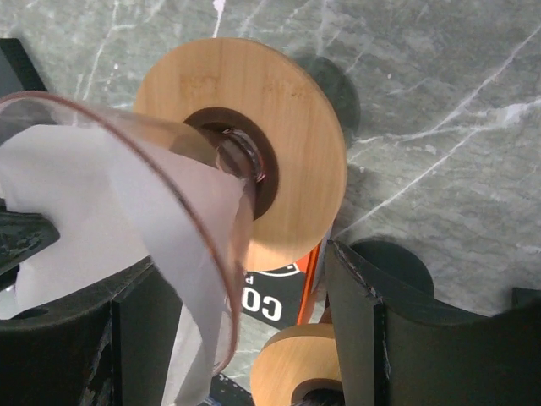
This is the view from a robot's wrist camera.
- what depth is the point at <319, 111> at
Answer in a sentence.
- The depth is 153mm.
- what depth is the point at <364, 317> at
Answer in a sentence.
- The depth is 88mm.
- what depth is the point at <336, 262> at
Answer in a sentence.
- The depth is 124mm.
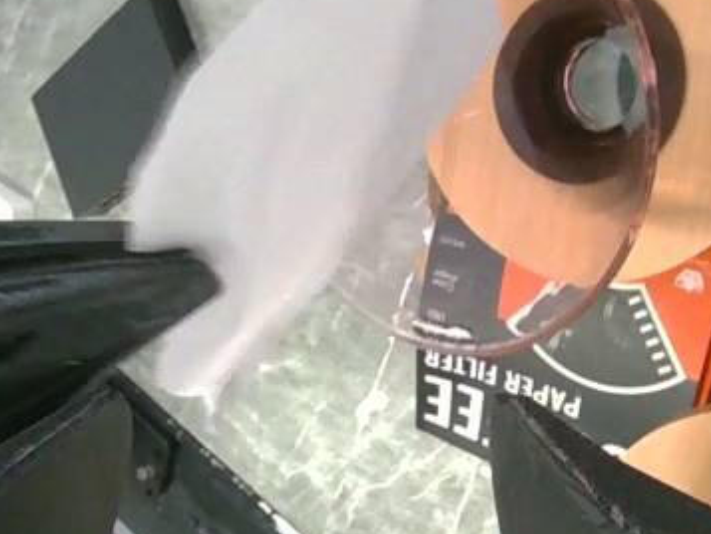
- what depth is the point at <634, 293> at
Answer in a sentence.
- The depth is 348mm.
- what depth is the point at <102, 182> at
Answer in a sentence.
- The depth is 613mm.
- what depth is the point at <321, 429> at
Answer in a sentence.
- The depth is 554mm.
